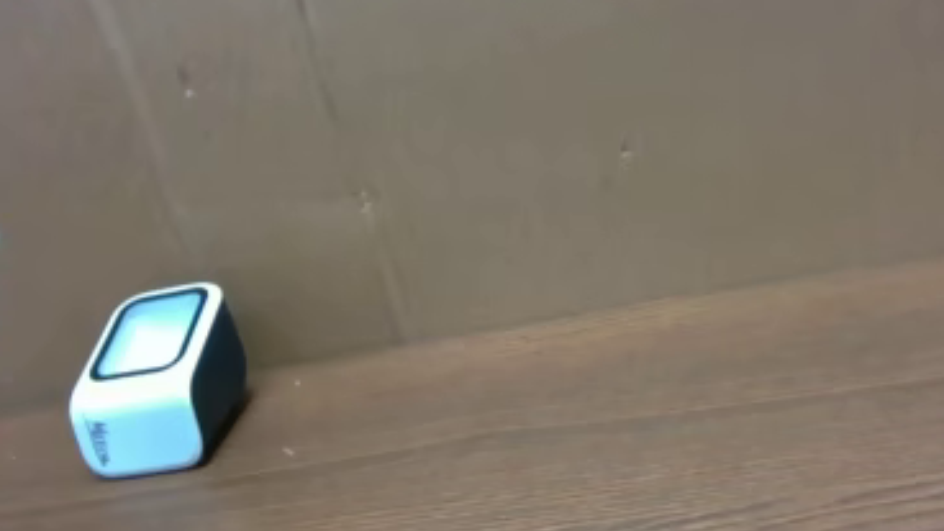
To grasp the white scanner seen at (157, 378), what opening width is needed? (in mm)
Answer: 118 millimeters.
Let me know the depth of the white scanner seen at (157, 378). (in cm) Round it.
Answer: 54 centimeters.
